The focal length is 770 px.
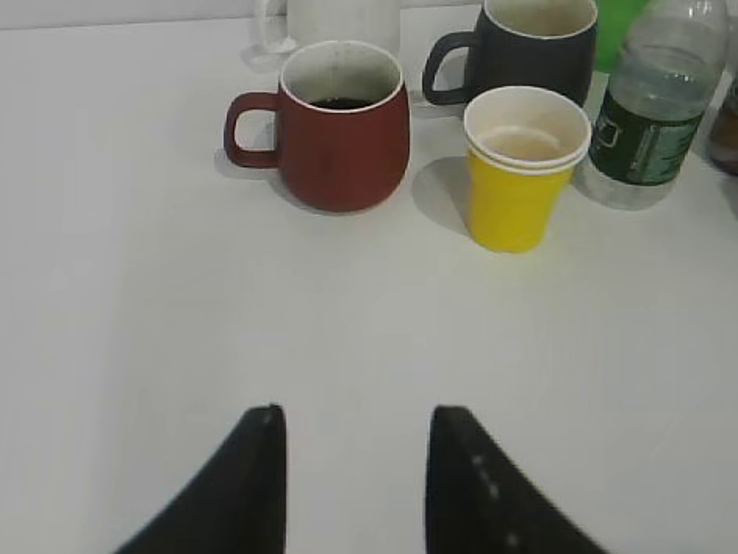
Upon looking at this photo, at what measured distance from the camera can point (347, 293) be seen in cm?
46.0

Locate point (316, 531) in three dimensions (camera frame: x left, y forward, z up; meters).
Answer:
(0.024, 0.361, -0.118)

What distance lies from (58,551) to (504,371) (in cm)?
23.9

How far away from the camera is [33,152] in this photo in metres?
0.540

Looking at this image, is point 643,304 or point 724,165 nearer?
point 643,304

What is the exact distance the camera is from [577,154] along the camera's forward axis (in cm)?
43.2

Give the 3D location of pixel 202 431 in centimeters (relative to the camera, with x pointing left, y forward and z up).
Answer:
(8.5, 39.4, -7.9)

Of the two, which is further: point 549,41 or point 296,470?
point 549,41

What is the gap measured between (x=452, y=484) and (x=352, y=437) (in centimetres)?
30.3

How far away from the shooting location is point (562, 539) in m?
0.082

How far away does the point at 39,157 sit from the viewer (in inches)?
21.17

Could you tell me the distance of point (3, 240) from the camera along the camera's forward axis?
1.578 feet

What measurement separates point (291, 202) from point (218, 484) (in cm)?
42.9

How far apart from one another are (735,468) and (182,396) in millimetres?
281

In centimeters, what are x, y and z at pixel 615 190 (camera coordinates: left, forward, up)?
(-15.9, 50.6, 5.6)

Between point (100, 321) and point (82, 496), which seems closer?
point (82, 496)

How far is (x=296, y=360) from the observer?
1.396 ft

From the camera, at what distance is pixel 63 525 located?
358 millimetres

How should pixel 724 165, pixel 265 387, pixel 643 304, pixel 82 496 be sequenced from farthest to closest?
1. pixel 724 165
2. pixel 643 304
3. pixel 265 387
4. pixel 82 496

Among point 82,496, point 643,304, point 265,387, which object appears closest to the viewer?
point 82,496

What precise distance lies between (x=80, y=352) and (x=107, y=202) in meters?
0.124

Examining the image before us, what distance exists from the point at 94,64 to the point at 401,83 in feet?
0.962

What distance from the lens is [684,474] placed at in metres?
0.387
